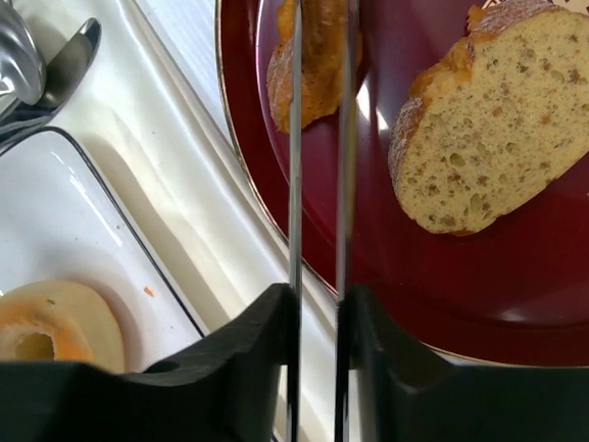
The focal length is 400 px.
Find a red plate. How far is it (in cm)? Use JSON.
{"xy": [549, 288], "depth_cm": 20.7}
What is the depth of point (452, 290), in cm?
21.5
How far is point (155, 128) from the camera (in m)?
0.219
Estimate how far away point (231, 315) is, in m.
0.239
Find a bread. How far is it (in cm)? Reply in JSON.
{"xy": [527, 92], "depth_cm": 16.8}
